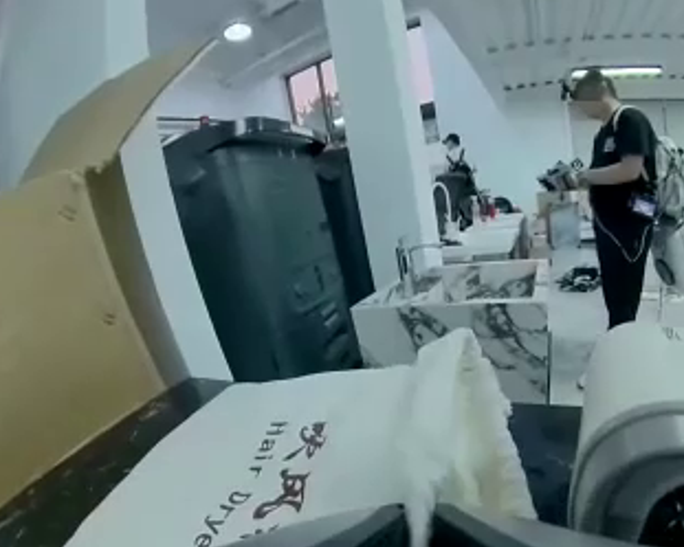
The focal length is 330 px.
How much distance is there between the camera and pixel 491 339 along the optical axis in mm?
629

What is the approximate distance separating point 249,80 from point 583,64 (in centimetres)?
606.2

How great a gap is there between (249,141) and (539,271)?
85.2 centimetres

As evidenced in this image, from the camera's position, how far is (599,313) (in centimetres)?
221.9

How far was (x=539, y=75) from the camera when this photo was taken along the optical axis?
3.996m

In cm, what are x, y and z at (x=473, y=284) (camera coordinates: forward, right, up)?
(104.0, 42.9, -2.6)

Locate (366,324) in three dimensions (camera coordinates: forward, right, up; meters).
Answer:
(0.796, 0.056, -0.120)

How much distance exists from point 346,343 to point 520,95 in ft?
17.976

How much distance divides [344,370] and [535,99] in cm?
557.6

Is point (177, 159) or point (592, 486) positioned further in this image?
point (177, 159)

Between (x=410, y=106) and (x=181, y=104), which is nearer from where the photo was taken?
(x=410, y=106)

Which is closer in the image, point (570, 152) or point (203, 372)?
point (203, 372)

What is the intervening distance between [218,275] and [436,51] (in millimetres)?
5911

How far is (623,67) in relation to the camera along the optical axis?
3043mm

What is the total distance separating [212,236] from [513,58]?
15.003 feet

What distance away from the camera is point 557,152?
183.13 inches

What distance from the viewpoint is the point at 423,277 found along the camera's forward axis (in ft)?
3.636

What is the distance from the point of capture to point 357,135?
1.239 meters

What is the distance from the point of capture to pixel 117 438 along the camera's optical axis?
0.328 meters

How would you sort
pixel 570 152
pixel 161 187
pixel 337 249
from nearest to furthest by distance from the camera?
pixel 161 187, pixel 337 249, pixel 570 152

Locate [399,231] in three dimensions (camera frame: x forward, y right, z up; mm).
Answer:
(1254, 210, 161)

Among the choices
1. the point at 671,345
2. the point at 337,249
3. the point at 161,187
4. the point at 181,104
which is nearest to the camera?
the point at 671,345

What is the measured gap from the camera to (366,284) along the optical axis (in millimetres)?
1457
